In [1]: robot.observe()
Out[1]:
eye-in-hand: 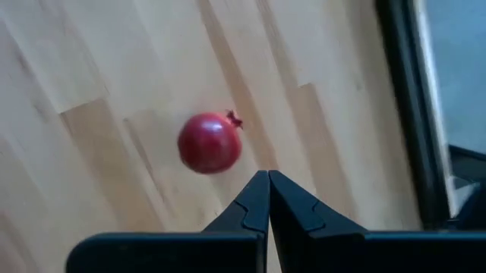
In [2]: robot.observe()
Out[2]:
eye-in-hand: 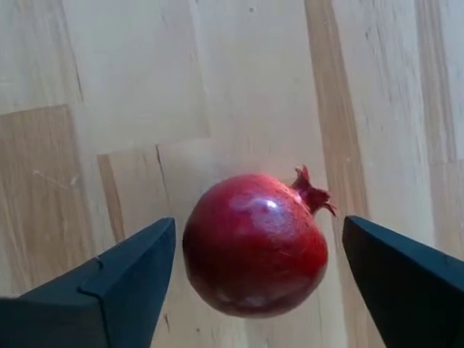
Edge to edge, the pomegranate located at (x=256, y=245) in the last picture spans 4.8cm.
